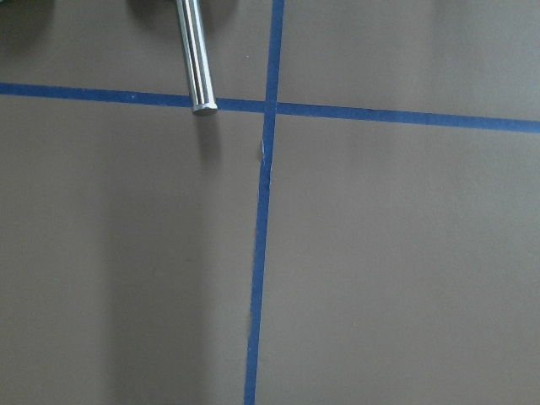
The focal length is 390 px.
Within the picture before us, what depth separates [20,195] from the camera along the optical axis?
339 mm

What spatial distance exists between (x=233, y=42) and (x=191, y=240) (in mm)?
175

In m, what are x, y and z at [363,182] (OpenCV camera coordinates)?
(0.081, -0.016, 0.342)

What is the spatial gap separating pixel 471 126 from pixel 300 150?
0.150m

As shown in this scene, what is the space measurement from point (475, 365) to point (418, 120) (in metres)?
0.228

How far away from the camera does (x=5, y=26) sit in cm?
33.0

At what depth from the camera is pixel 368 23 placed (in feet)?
1.093

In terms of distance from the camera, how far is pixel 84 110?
335 mm

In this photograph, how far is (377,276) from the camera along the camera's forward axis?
1.138 ft

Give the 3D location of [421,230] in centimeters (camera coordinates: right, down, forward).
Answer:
(13.3, 2.6, 34.5)

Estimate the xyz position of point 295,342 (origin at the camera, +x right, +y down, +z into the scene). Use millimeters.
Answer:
(22, 127, 350)

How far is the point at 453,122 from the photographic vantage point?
1.114 ft

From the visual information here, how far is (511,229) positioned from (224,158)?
10.30 inches

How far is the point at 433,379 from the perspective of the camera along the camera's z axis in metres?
0.353

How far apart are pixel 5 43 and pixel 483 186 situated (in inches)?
16.98

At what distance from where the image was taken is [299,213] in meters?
0.343

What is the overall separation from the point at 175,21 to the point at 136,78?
0.058 metres

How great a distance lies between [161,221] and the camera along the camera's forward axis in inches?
13.46
